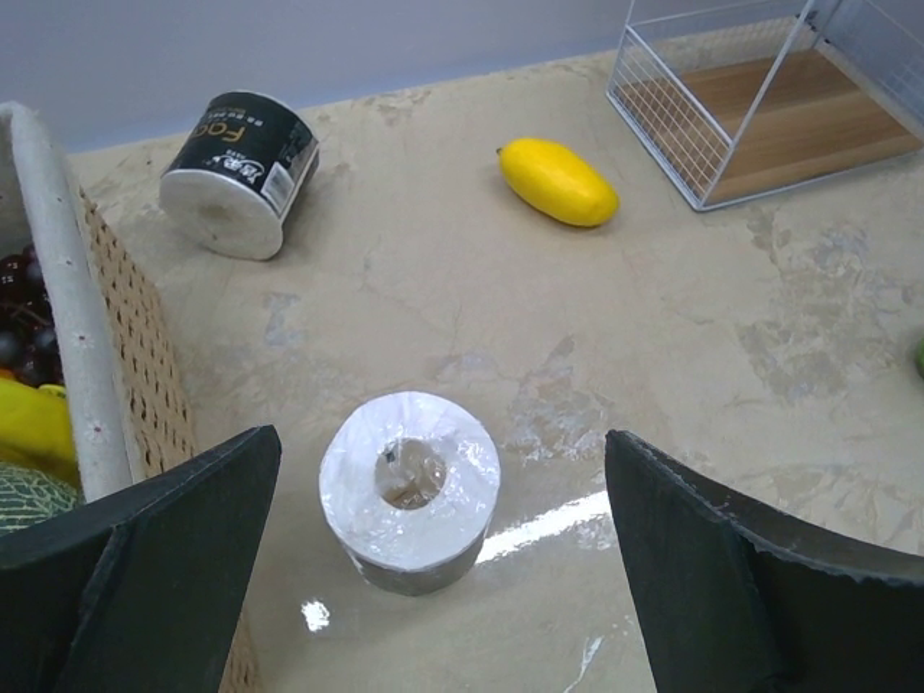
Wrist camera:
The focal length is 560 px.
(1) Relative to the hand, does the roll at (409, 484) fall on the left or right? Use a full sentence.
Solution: To reach the roll at (409, 484), the hand has to go left.
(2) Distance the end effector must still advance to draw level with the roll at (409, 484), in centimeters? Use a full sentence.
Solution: Ignoring sideways offset, the roll at (409, 484) is ahead of the fingertips along the approach axis by 6.8cm.
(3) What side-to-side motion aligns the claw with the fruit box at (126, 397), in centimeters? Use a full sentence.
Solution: The left-right offset of the fruit box at (126, 397) with respect to the end effector is 15.8cm to the left.
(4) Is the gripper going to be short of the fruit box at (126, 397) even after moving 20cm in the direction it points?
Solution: no
